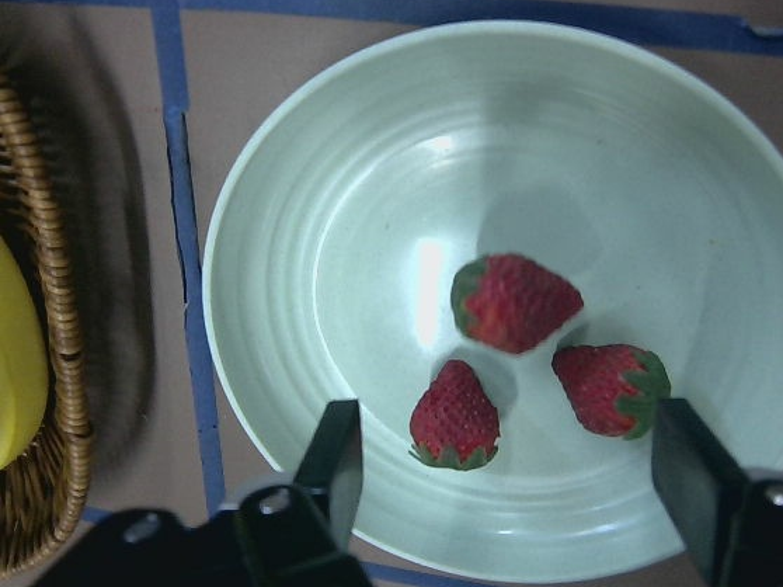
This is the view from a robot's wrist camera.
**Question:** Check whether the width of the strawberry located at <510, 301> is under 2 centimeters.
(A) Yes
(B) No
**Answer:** (B) No

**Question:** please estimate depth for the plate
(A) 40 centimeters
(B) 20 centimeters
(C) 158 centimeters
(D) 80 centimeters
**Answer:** (B) 20 centimeters

